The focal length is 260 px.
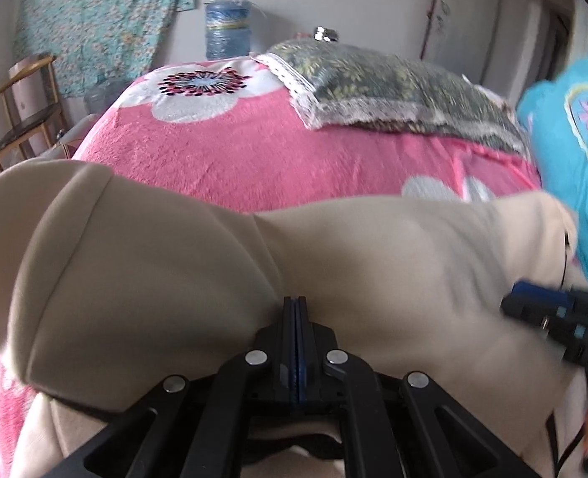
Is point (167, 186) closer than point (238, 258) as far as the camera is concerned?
No

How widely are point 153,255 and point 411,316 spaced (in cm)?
11.1

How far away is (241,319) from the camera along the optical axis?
9.1 centimetres

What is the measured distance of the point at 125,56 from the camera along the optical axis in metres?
1.01

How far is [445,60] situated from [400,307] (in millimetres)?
2273

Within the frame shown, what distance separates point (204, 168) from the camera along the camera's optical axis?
178mm

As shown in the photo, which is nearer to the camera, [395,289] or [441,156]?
[395,289]

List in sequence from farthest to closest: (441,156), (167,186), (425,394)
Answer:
(441,156)
(167,186)
(425,394)

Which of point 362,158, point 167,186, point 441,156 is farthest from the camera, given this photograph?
point 441,156

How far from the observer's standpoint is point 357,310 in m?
0.11

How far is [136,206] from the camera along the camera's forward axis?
0.08 metres

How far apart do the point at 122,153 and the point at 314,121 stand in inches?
6.97

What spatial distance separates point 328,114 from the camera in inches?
9.15

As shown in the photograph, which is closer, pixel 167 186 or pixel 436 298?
pixel 436 298

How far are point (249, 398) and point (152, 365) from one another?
0.03m

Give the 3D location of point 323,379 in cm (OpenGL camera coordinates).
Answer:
(1.0, -4.4, -7.2)

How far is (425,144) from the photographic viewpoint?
0.27 metres

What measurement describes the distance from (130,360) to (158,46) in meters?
1.70

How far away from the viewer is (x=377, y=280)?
12.0 centimetres

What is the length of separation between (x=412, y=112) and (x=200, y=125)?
0.24 m

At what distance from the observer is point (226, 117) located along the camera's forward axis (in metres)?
0.23

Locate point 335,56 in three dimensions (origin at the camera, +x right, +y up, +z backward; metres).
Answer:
(0.055, 0.237, -0.271)

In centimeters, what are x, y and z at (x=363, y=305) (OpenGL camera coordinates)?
(3.2, -3.0, -11.4)
